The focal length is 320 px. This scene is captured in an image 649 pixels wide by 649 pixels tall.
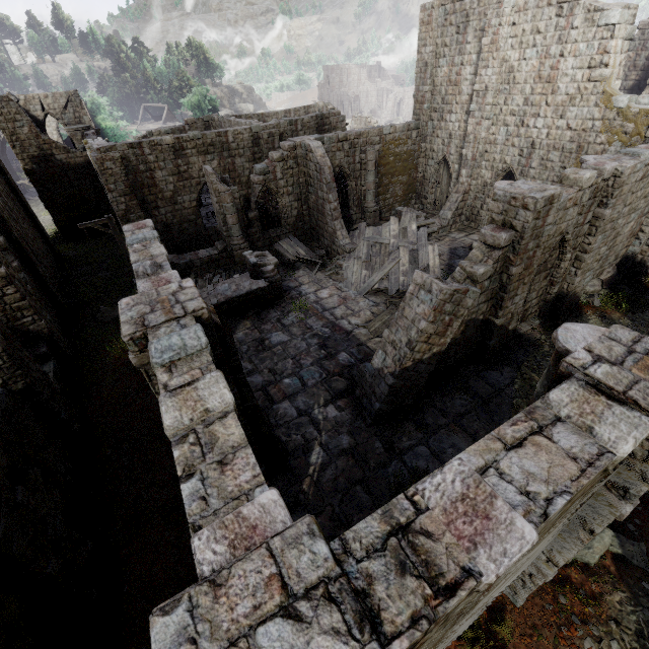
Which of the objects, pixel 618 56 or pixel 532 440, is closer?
pixel 532 440

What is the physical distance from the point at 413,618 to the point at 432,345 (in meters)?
7.83

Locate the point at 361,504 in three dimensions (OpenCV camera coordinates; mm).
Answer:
(967, 4702, 8477)

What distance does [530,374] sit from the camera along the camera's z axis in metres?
11.6

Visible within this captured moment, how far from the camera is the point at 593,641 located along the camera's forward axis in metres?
6.14

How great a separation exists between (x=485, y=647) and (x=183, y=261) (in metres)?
19.8

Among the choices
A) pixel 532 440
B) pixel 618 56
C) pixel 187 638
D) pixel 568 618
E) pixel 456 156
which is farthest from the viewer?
pixel 456 156

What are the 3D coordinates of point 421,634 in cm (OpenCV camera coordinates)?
(65, 207, 217)

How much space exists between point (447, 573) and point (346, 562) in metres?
0.75

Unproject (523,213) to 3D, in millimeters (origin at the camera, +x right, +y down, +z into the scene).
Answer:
(5531, -3082, 9008)

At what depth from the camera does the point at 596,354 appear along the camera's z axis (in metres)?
3.96

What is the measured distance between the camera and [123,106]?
7538cm

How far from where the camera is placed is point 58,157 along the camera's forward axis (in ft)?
87.5

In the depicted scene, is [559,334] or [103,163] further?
[103,163]

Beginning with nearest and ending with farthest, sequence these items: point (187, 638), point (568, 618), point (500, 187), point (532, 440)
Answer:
point (187, 638), point (532, 440), point (568, 618), point (500, 187)

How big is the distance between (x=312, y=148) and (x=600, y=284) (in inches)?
622

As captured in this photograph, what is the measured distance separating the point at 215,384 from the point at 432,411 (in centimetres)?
854

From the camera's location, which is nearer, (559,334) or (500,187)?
(559,334)

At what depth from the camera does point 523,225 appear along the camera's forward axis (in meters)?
9.13

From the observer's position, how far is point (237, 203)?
61.3 ft

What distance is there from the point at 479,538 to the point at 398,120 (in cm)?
9335

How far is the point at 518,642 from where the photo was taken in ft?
20.4

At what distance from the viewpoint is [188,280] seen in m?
6.13
